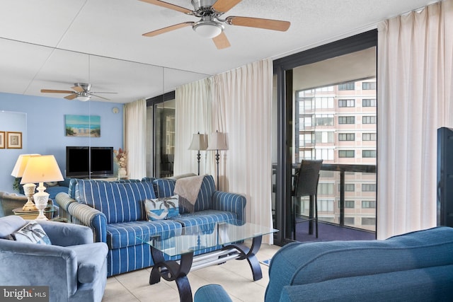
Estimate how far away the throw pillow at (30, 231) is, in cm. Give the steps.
Edge pixels: (9, 236), (50, 241)
True size ~ 30.9 cm
Size in pixels = sqrt((50 - 9)**2 + (241 - 236)**2) = 41 px
Focal length ~ 310 px
Depth = focal length * true size / size in pixels = 310 * 30.9 / 41 = 233.6 cm
